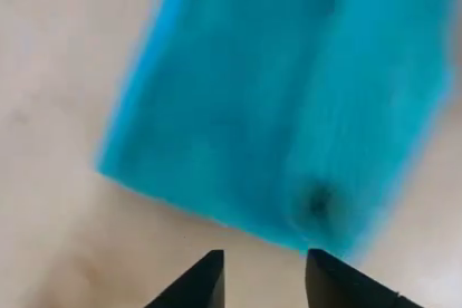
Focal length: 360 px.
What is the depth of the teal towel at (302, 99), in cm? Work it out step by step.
Physical size: about 10.9 cm
Edges: (147, 42), (422, 143)
Size in pixels = sqrt((422 - 147)^2 + (143 - 42)^2) = 293 px
Depth = focal length * physical size / size in pixels = 360 * 10.9 / 293 = 13.4 cm
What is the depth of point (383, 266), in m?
0.14
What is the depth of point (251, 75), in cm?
12.7
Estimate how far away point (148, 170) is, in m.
0.12
